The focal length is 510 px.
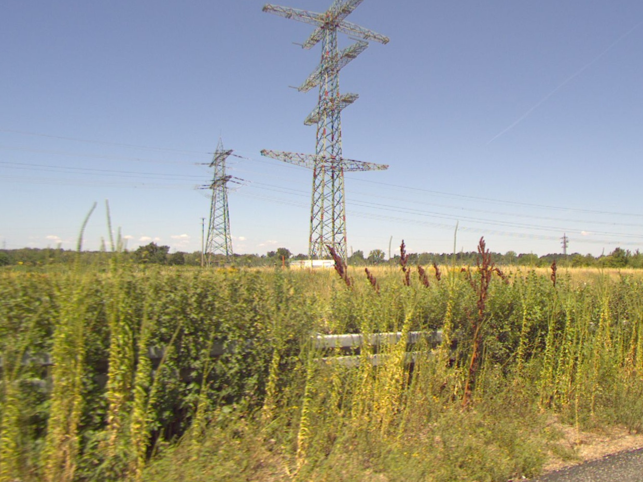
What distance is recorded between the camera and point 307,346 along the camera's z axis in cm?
402

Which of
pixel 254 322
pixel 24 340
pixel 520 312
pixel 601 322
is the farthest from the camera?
pixel 601 322

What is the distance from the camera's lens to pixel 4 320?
386 centimetres

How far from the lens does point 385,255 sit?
4.89 meters

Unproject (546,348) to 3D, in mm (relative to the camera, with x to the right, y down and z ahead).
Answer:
(2336, 1070, 5086)

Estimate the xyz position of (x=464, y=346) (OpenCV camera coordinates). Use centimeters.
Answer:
(145, 103, 504)

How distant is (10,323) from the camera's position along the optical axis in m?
3.86

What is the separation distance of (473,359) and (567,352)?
3.87 feet

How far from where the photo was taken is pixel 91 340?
3.50 m

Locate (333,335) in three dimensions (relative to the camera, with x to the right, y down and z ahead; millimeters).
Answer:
(114, 806, 4547)

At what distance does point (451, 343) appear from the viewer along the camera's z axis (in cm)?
505

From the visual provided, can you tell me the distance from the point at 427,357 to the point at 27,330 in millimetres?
3117

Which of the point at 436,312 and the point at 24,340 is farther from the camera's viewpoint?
the point at 436,312

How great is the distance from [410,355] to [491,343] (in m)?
1.00

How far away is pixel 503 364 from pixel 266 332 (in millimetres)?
2569

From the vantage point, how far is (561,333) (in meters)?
5.46

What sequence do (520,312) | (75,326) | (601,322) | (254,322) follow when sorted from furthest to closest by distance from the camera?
(601,322) → (520,312) → (254,322) → (75,326)

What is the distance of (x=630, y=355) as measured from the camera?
541 cm

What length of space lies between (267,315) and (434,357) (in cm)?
158

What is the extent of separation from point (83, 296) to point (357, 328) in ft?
7.17

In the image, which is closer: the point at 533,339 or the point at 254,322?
the point at 254,322

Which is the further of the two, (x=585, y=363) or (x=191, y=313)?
(x=585, y=363)

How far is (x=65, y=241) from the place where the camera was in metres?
3.51
